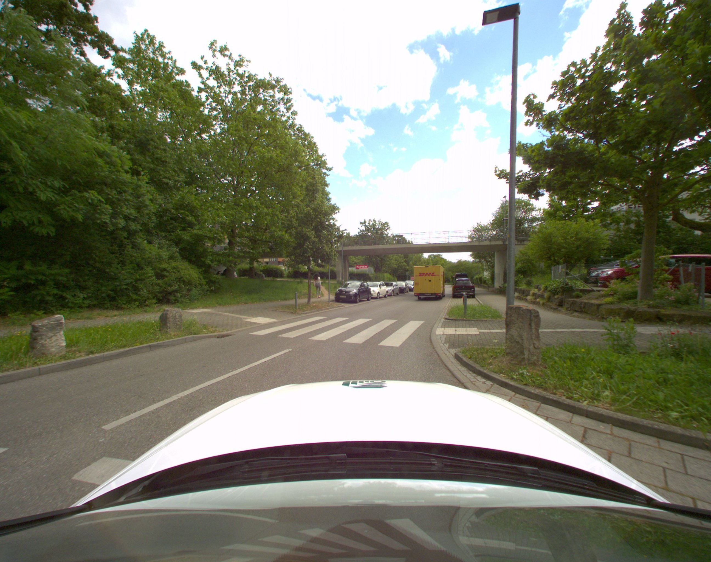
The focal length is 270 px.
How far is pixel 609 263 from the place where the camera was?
399 inches

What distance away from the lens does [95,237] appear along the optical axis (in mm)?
9672

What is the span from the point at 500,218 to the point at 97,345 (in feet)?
128

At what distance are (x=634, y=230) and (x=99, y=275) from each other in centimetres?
3712

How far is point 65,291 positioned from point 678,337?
15745mm

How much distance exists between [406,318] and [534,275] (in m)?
18.2

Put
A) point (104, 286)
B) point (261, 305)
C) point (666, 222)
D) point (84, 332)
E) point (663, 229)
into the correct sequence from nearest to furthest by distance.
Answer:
point (84, 332) < point (104, 286) < point (261, 305) < point (663, 229) < point (666, 222)

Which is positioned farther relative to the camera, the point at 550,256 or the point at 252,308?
the point at 550,256

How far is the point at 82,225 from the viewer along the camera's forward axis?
331 inches

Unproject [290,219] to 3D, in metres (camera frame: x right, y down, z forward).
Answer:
(-3.35, -2.87, 12.80)

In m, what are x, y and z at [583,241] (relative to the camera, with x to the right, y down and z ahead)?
(13.16, -2.18, 15.73)

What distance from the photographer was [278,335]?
716cm

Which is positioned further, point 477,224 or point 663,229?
point 477,224

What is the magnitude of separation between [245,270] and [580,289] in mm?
42275

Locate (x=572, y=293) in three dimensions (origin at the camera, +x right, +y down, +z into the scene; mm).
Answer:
(8738, 573, 10991)

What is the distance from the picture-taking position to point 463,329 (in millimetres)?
7446

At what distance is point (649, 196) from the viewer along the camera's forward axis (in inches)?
296

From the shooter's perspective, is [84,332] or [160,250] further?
[160,250]

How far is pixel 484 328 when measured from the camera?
7.28 meters

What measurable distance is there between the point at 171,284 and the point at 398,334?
10.4 m

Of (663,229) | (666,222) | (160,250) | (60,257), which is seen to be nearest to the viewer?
(60,257)

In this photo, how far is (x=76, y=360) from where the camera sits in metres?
4.73

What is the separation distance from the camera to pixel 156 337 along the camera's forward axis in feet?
20.5
